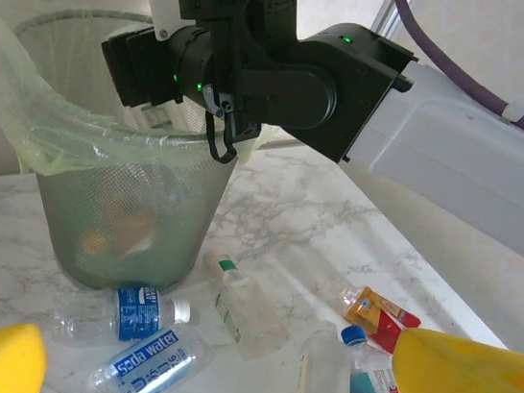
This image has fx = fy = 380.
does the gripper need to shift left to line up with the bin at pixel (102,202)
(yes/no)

Yes.

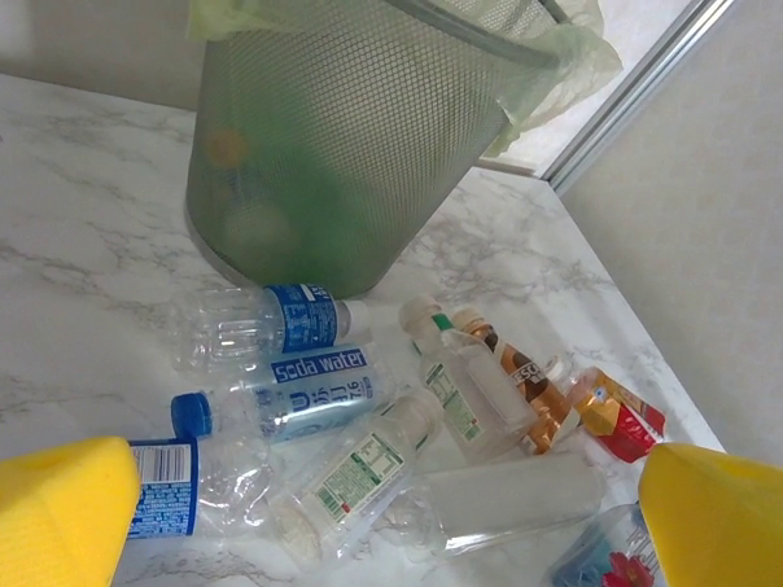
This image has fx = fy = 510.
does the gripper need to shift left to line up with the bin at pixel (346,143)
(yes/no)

Yes.

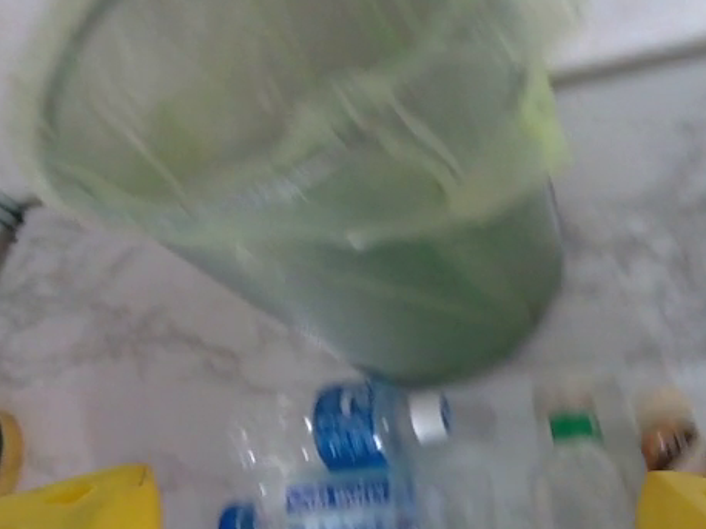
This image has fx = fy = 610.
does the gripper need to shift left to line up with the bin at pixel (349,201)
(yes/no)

Yes.

